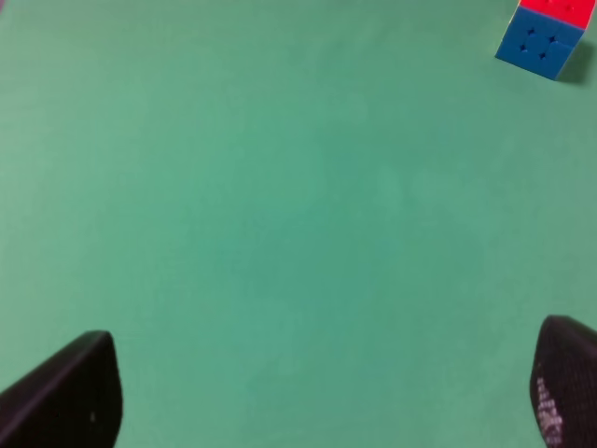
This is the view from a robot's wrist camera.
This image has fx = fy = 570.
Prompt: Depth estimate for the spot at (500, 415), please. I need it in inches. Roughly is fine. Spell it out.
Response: Fourteen inches

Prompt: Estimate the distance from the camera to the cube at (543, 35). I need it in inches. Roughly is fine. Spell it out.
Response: Eighteen inches

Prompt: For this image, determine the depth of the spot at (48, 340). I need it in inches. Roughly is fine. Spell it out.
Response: Fourteen inches

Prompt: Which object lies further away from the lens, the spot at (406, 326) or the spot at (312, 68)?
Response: The spot at (312, 68)

